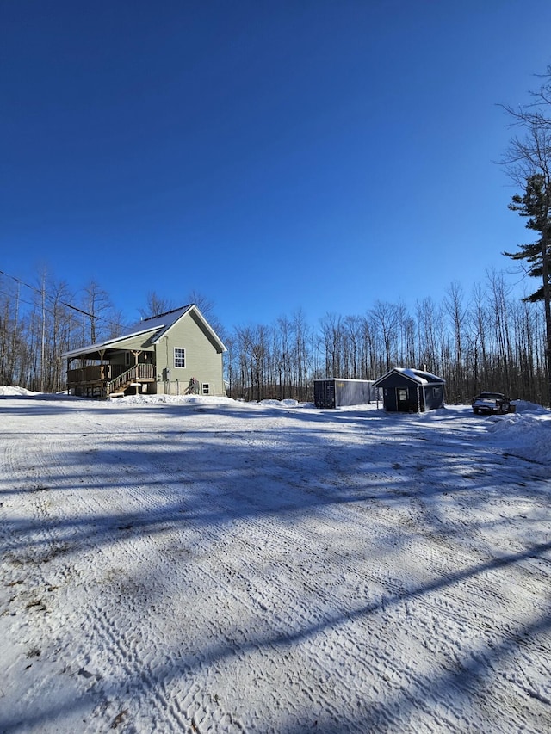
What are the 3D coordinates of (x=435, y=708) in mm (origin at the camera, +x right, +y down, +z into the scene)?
(715, 1531, 1590)

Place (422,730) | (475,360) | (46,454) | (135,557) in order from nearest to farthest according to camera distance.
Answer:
(422,730)
(135,557)
(46,454)
(475,360)

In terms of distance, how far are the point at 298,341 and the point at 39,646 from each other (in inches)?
1938

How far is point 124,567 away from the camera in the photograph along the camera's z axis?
260cm

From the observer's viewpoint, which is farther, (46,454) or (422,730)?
(46,454)

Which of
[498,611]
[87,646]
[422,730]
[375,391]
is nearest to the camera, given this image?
[422,730]

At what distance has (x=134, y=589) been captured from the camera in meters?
2.37

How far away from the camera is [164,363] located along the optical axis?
23.7m

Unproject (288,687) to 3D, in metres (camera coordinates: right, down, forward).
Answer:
(0.06, 1.51, 1.67)

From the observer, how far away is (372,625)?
2.09m

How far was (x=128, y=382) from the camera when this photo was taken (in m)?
21.5

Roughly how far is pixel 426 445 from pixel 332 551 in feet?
18.4

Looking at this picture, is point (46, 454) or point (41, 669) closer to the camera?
point (41, 669)

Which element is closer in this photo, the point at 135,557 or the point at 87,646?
the point at 87,646

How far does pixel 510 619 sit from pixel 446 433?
9487 millimetres

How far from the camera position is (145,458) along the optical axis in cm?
547

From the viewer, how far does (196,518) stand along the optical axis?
11.4 ft

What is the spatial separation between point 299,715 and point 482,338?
4471 cm

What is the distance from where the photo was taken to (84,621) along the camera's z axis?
2.08 metres

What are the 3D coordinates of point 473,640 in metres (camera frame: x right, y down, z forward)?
(1.12, 1.55, 2.01)

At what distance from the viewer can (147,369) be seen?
22719 mm

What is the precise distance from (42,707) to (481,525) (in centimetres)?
370

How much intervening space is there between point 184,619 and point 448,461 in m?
5.40
